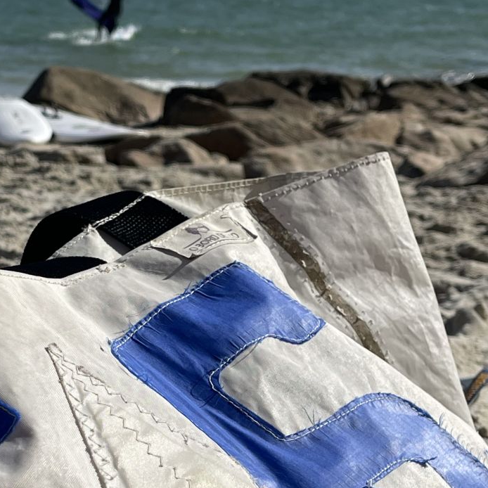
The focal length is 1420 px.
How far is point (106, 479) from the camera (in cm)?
71.0
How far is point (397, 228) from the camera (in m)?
0.99
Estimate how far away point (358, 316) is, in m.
0.96
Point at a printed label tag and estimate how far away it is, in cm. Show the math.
Pixel: (205, 236)
Endpoints: (153, 245), (245, 229)
Apparent span = sqrt((245 - 153)^2 + (245 - 229)^2) = 93 px
Actual span: about 6.0 cm
Distance = focal length * actual span / apparent span = 1420 * 6.0 / 93 = 91.6 cm
